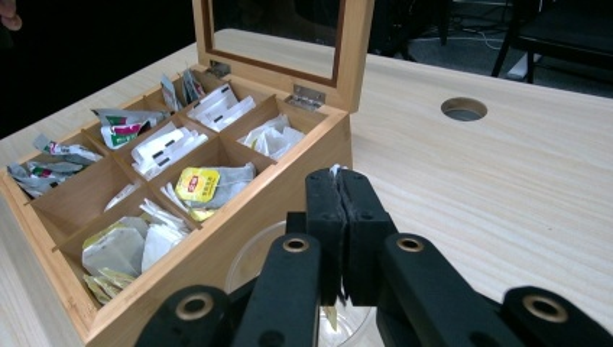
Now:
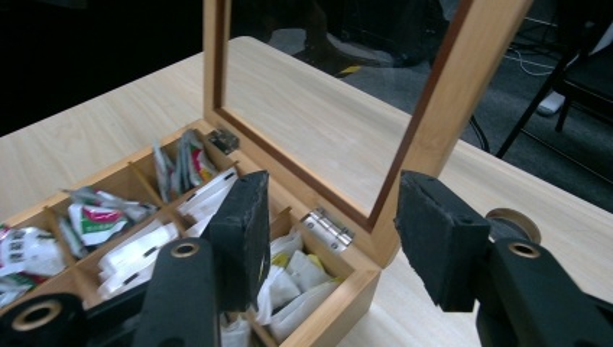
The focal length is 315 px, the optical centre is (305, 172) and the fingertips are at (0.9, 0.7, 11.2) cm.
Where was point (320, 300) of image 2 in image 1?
[303, 137]
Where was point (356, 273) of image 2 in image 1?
[329, 116]
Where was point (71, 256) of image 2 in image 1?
[107, 150]
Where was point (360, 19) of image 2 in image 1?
out of view
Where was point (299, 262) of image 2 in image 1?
[288, 131]
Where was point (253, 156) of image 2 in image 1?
[242, 73]
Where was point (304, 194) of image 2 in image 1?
[284, 83]
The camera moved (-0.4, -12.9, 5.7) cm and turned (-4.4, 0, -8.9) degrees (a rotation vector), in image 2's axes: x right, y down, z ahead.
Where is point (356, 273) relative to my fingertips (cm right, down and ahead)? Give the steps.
In image 1: (329, 116)
Lens distortion: small
With the camera's turn undone = (329, 116) rotated by (4.4, 0, 8.9) degrees = (340, 95)
Disparity in y = 95 − 273 = -178 px
Pixels from centre = 95 − 172 = -77 px
Depth = (focal length × move down − pixels from centre × move ahead) ÷ disparity = (315 × (-12.9) − (-77) × 5.7) ÷ (-178) = (-4063.5 − (-438.9)) ÷ (-178) = -3624.6 ÷ (-178) = 20.4 cm
Right of the camera = (x − centre x) × depth ÷ focal length = (356 − 305) × 20.4 ÷ 315 = 3.3 cm
Down from the camera = (y − centre y) × depth ÷ focal length = (273 − 172) × 20.4 ÷ 315 = 6.5 cm
Offset = (right, down, depth) − fingertips = (3.3, 6.5, 20.4) − (0.9, 0.7, 11.2) = (2.4, 5.8, 9.2) cm
If I closed now, would that point be between the fingertips? no
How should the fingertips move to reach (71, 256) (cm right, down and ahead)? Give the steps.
In image 1: (107, 150)
Lens distortion: small
With the camera's turn undone = (107, 150) rotated by (4.4, 0, 8.9) degrees = (112, 95)
Disparity in y = 95 − 256 = -161 px
Pixels from centre = 95 − 172 = -77 px
Depth = (focal length × move down − pixels from centre × move ahead) ÷ disparity = (315 × (-12.9) − (-77) × 5.7) ÷ (-161) = (-4063.5 − (-438.9)) ÷ (-161) = -3624.6 ÷ (-161) = 22.5 cm
Right of the camera ≈ -16.9 cm
Down from the camera ≈ 6.1 cm
Offset = (right, down, depth) − fingertips = (-16.9, 6.1, 22.5) − (0.9, 0.7, 11.2) = (-17.8, 5.4, 11.3) cm
If I closed now, would that point be between the fingertips? no
